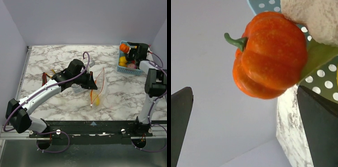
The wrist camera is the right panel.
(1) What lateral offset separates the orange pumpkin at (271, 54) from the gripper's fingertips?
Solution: 1.9 cm right
